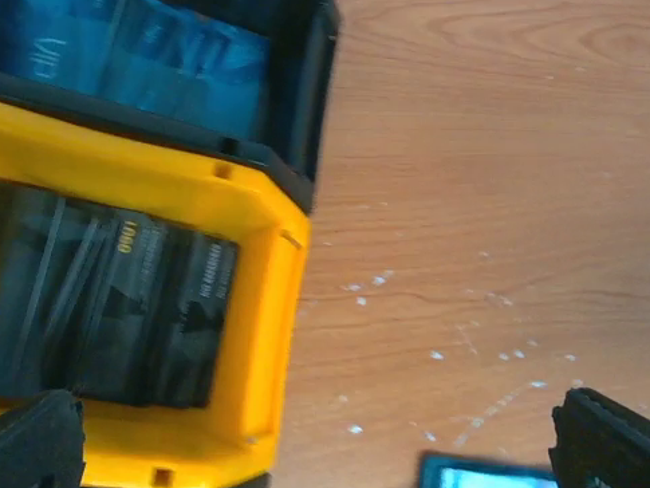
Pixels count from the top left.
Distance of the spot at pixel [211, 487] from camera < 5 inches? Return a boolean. false
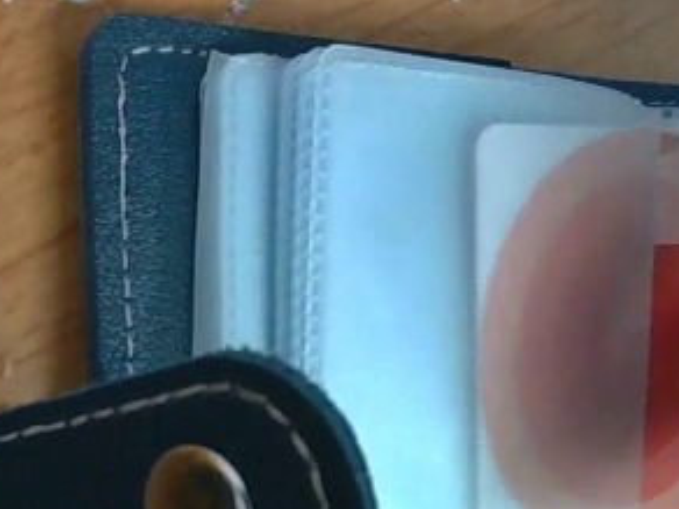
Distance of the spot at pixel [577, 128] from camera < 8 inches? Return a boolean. true
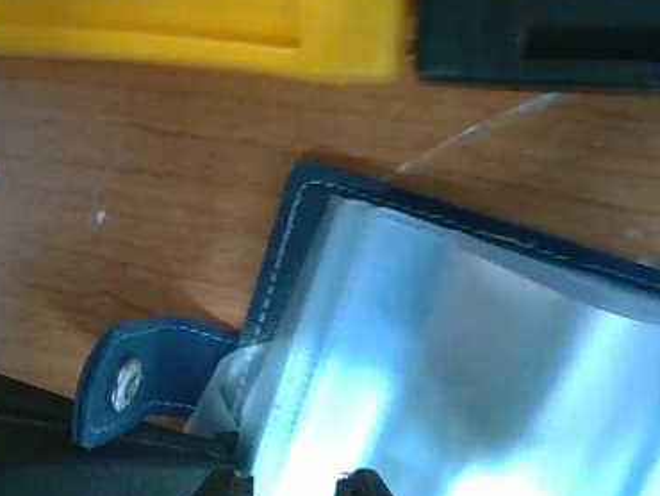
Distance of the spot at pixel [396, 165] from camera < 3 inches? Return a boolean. false
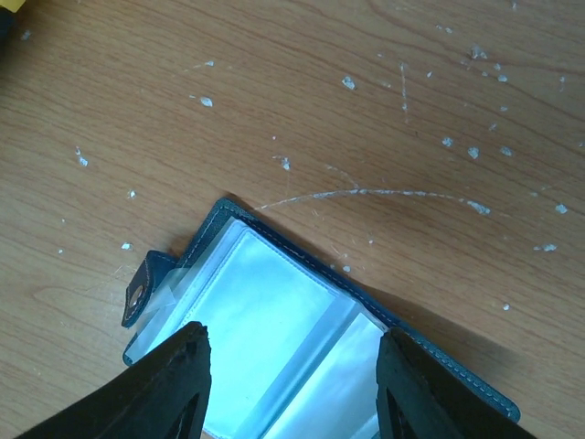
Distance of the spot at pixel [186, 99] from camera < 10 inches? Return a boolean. true
